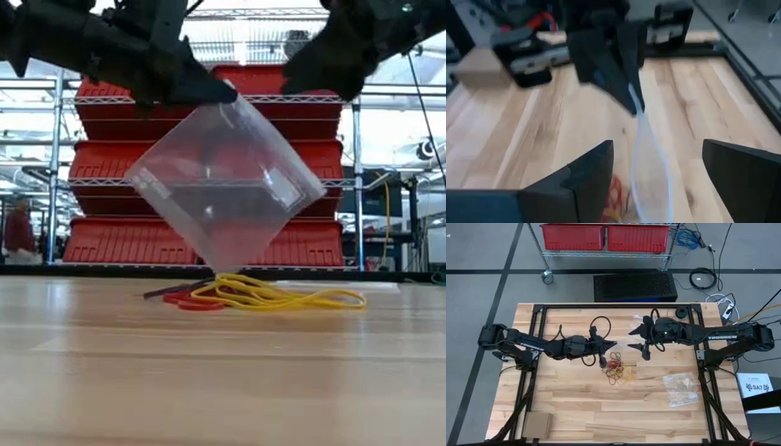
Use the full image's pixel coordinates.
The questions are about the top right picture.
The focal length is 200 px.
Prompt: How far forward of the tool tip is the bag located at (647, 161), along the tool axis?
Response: 209 millimetres in the pointing direction.

